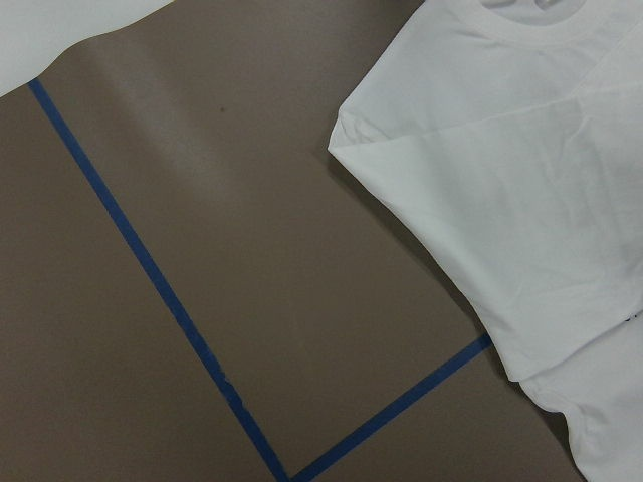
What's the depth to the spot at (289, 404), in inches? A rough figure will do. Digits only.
14

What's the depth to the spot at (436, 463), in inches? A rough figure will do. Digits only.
14

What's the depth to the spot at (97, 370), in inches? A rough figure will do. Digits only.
14

